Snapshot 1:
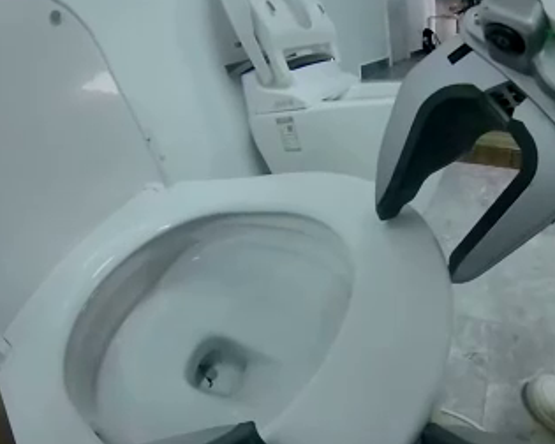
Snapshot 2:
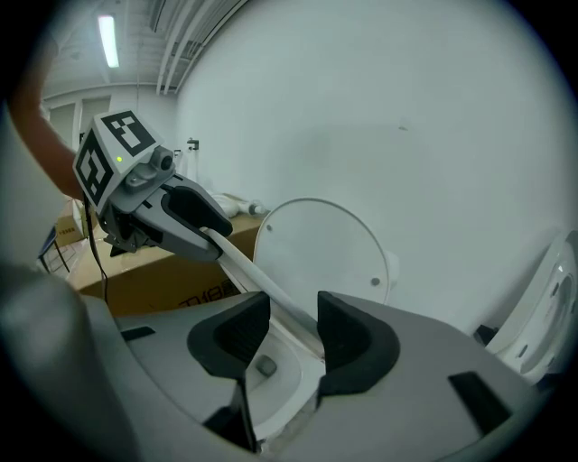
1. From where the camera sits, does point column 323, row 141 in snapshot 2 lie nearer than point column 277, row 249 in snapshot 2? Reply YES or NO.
NO
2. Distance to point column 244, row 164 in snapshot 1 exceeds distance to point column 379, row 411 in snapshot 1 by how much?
0.884 m
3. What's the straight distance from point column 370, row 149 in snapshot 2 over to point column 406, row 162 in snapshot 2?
0.110 m
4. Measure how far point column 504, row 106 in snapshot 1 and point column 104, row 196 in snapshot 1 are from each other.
0.429 m
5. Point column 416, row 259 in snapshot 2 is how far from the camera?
0.333 m
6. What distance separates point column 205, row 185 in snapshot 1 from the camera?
0.367 m
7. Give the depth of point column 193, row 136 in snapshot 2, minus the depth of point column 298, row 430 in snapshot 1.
1.217 m
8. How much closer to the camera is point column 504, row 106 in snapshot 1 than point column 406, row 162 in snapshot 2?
0.197 m
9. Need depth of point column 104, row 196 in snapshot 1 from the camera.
0.361 m
